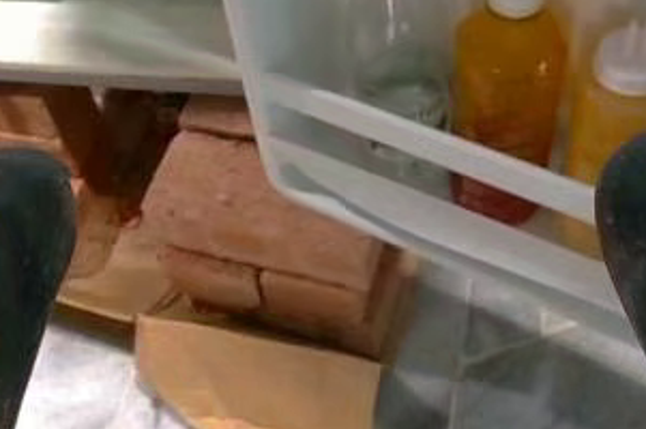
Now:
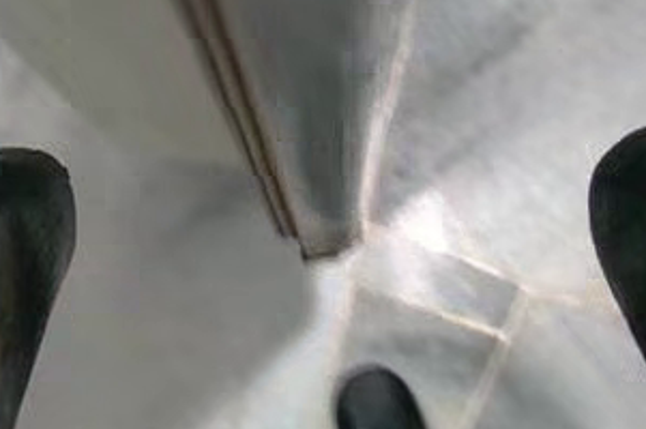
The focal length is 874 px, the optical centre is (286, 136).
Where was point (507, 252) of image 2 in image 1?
out of view
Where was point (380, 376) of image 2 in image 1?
out of view
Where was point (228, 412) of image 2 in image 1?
out of view
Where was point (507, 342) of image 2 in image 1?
out of view
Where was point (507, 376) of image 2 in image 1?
out of view
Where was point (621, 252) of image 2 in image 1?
on the gripper
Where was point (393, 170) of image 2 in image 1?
out of view
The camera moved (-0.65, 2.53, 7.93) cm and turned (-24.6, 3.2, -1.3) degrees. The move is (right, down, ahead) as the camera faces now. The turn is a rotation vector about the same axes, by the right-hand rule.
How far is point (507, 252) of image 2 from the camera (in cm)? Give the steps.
Match in image 1: out of view, so can't triangulate
Estimated depth ≈ 66.6 cm
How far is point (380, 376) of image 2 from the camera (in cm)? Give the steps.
Match in image 1: out of view, so can't triangulate
Estimated depth ≈ 64.9 cm
